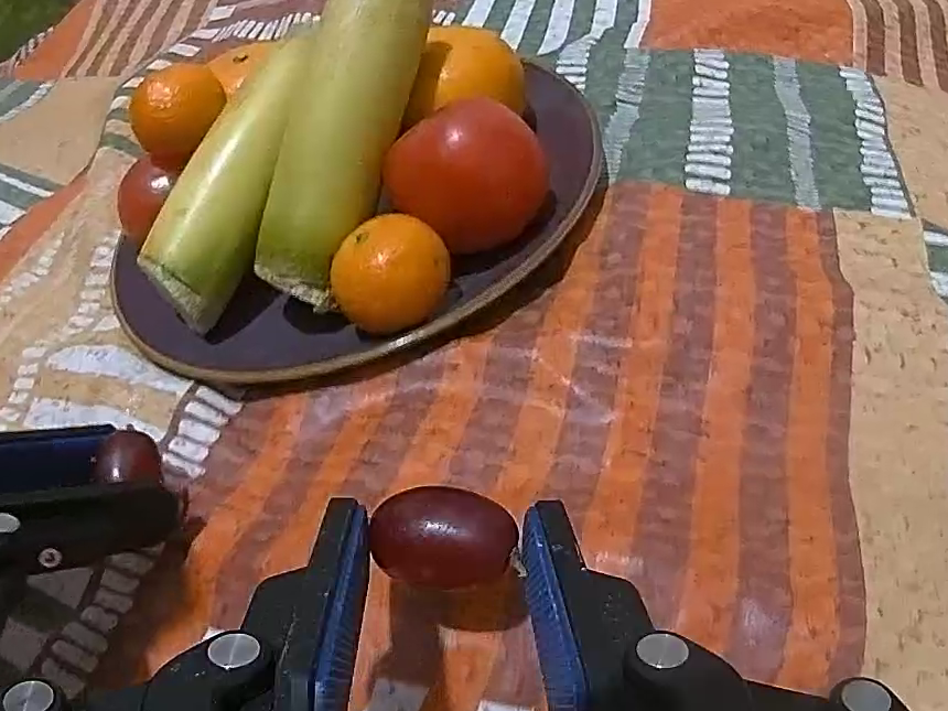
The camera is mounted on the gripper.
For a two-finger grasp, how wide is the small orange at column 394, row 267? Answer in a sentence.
The physical width of the small orange at column 394, row 267 comes out to 3.4 cm.

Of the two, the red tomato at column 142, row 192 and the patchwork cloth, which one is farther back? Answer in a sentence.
Given the red tomato at column 142, row 192 and the patchwork cloth, the farther one from the lens is the red tomato.

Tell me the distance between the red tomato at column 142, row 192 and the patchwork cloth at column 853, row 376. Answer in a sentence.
Measured point to point, the red tomato at column 142, row 192 and the patchwork cloth at column 853, row 376 are 24.5 cm apart.

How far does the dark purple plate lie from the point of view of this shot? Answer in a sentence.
The range from the camera to the dark purple plate is 21.8 cm.

